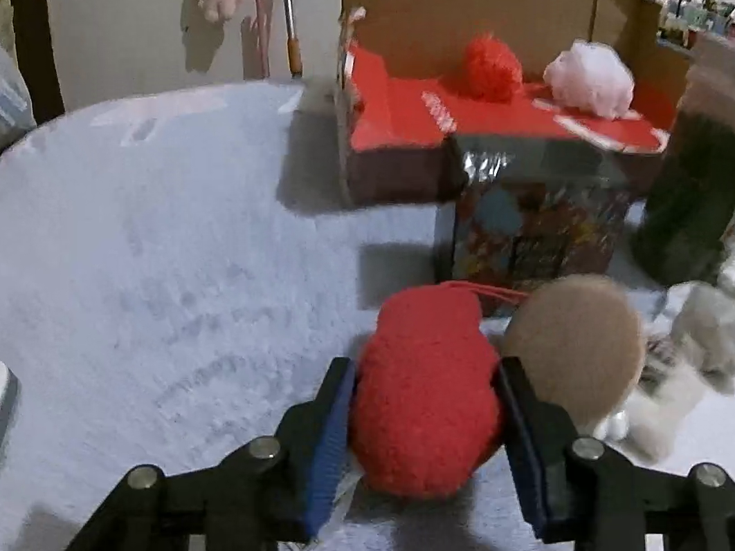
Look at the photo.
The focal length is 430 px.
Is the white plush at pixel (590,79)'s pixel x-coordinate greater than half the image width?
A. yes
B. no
A
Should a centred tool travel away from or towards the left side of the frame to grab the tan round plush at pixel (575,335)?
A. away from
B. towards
A
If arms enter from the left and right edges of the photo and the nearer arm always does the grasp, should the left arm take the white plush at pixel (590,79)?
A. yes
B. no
B
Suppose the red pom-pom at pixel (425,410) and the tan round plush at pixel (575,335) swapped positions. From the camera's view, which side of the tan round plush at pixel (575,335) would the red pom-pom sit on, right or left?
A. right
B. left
A
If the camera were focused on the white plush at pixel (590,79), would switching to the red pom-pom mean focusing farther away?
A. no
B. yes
A
